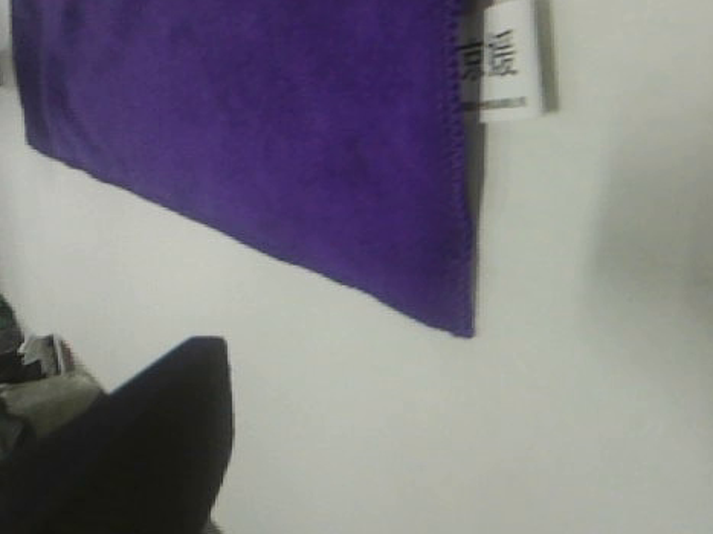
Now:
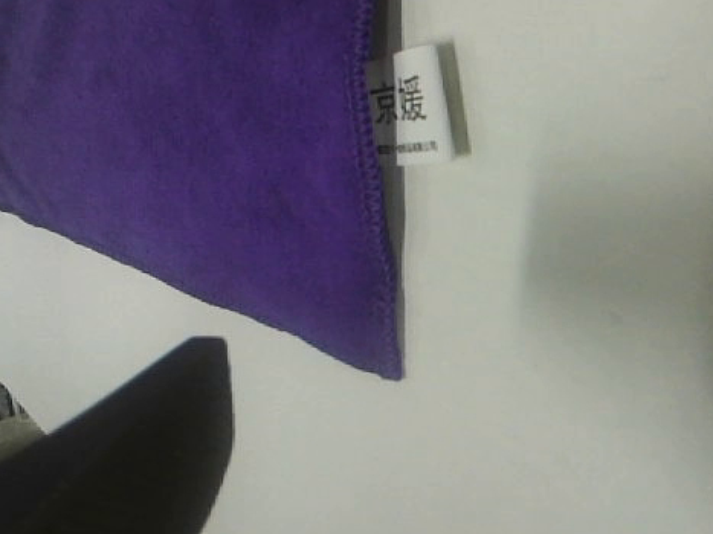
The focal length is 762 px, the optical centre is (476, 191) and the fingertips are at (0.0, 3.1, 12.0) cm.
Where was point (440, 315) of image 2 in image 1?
[515, 274]
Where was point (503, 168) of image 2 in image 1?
[590, 126]
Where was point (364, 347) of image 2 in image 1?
[436, 305]
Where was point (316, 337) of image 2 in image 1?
[388, 295]
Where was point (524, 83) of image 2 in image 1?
[621, 38]
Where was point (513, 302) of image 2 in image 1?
[587, 266]
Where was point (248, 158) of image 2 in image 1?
[326, 115]
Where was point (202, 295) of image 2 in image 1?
[271, 250]
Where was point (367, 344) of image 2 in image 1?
[439, 302]
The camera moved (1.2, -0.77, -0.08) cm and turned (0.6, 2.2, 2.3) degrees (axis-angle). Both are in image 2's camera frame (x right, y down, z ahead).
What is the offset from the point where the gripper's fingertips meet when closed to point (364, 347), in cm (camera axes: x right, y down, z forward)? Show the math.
Same point in image 1: (436, 305)
Lens distortion: small
With the camera's turn undone = (436, 305) rotated by (-0.6, -2.2, -2.3) degrees = (411, 316)
Parallax in x = 411 - 364 = 47 px
Pixels from centre = 411 - 476 = -65 px
Depth = (focal length * move right - pixels from centre * move ahead) / parallax = (762 * 1.2 - (-65) * (-0.08)) / 47 = (914.4 - 5.2) / 47 = 909.2 / 47 = 19.3 cm
Right of the camera = (x - centre x) * depth / focal length = (364 - 476) * 19.3 / 762 = -2.8 cm
Down from the camera = (y - centre y) * depth / focal length = (347 - 191) * 19.3 / 762 = 4.0 cm
Offset = (right, down, depth) - fingertips = (-2.8, 4.0, 19.3) - (0.0, 3.1, 12.0) = (-2.8, 0.9, 7.3) cm
Is that point where the fingertips would close? no
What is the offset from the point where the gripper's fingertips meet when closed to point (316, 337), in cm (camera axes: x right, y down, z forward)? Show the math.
Same point in image 1: (388, 295)
Lens distortion: small
With the camera's turn undone = (388, 295) rotated by (-0.6, -2.2, -2.3) degrees = (363, 308)
Parallax in x = 363 - 316 = 47 px
Pixels from centre = 363 - 476 = -113 px
Depth = (focal length * move right - pixels from centre * move ahead) / parallax = (762 * 1.2 - (-113) * (-0.08)) / 47 = (914.4 - 9.04) / 47 = 905.36 / 47 = 19.3 cm
Right of the camera = (x - centre x) * depth / focal length = (316 - 476) * 19.3 / 762 = -4.1 cm
Down from the camera = (y - centre y) * depth / focal length = (337 - 191) * 19.3 / 762 = 3.7 cm
Offset = (right, down, depth) - fingertips = (-4.1, 3.7, 19.3) - (0.0, 3.1, 12.0) = (-4.1, 0.6, 7.3) cm
Is that point where the fingertips would close? no
